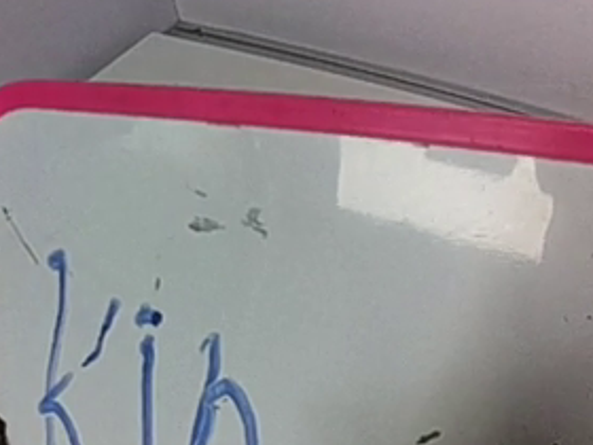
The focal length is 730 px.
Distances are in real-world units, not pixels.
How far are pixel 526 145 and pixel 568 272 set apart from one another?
0.021 meters

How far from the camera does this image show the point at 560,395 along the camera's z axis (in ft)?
0.369

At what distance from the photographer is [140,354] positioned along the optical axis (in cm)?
14.3

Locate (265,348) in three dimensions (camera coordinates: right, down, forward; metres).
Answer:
(-0.005, 0.023, 0.131)

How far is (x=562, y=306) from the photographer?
0.363 ft

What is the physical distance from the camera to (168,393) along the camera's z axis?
14.2cm

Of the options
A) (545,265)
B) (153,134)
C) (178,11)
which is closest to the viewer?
(545,265)

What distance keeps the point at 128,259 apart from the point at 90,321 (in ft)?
0.058

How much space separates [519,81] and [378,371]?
19.56 inches

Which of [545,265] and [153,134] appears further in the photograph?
[153,134]

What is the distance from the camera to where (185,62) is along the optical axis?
26.75 inches

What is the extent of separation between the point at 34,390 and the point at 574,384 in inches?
4.50

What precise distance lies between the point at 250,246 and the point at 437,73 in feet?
1.717

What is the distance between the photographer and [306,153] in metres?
0.123

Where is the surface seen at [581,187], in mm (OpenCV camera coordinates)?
(44, -5, 107)

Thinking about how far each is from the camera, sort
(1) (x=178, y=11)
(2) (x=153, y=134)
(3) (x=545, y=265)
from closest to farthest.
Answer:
(3) (x=545, y=265)
(2) (x=153, y=134)
(1) (x=178, y=11)

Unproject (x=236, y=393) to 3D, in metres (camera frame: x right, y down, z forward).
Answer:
(-0.011, 0.032, 0.135)

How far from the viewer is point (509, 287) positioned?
0.113 meters

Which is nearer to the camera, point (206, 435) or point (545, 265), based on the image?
point (545, 265)

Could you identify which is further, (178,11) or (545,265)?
(178,11)

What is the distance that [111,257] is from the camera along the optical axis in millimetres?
142

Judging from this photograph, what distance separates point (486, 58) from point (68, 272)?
496mm

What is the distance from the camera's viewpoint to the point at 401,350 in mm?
122
